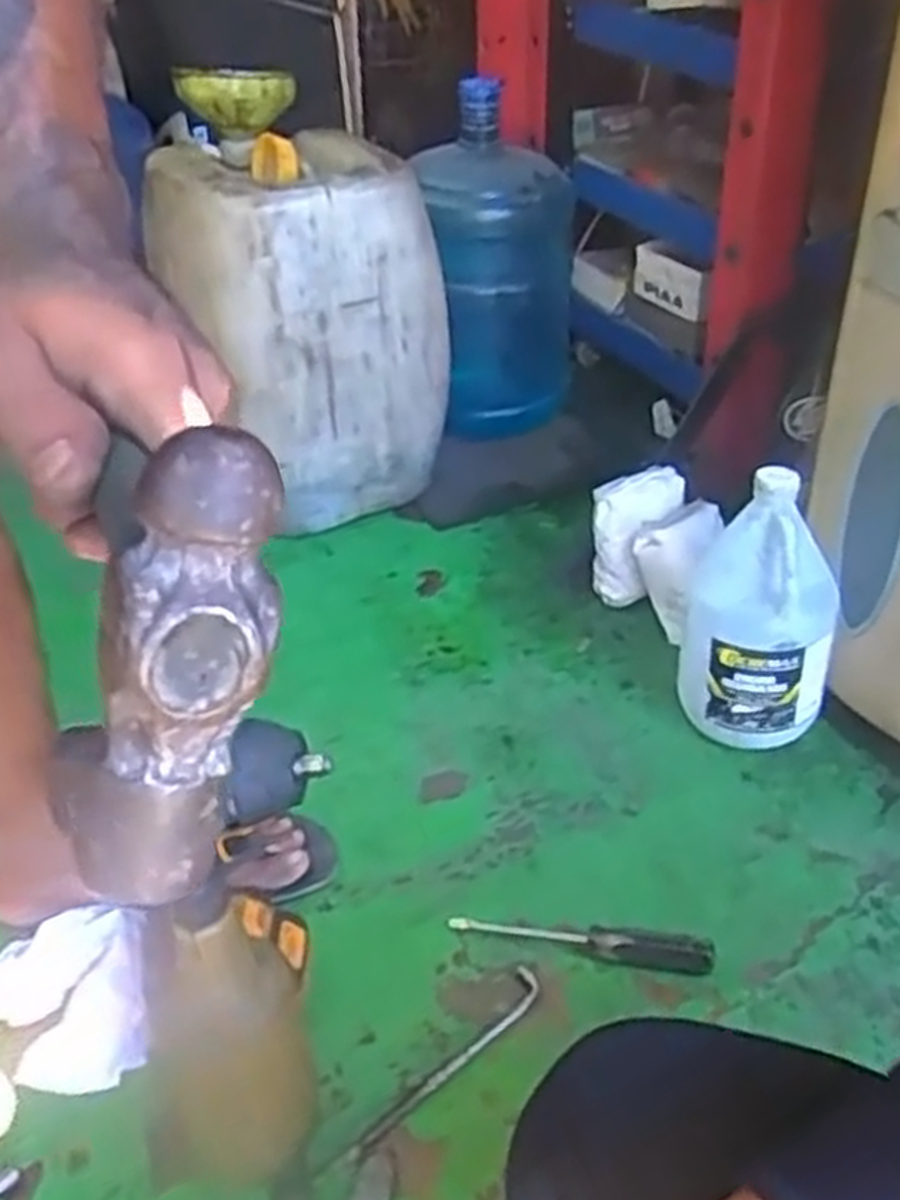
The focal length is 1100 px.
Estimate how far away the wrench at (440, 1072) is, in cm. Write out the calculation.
Edge pixels: (527, 966), (328, 1171)
Physical size parallel to the image plane: about 21.8 cm
Size in pixels = sqrt((527 - 328)^2 + (1171 - 966)^2) = 286 px
Distance = focal length * physical size / size in pixels = 1100 * 21.8 / 286 = 83.8 cm
